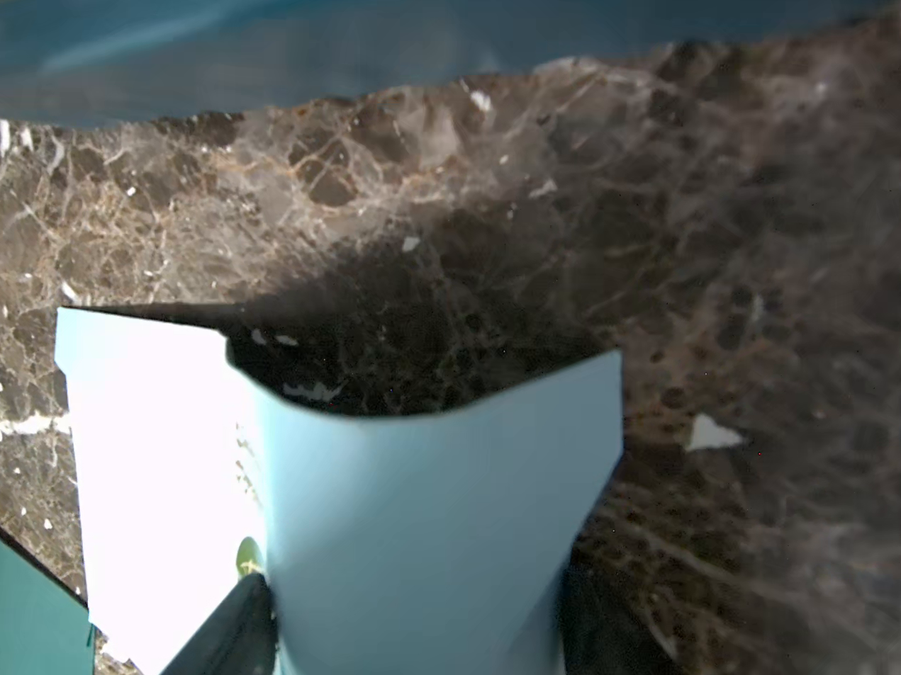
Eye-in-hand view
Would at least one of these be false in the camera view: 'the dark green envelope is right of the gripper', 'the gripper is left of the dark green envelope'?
Yes.
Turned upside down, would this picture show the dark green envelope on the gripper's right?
Yes.
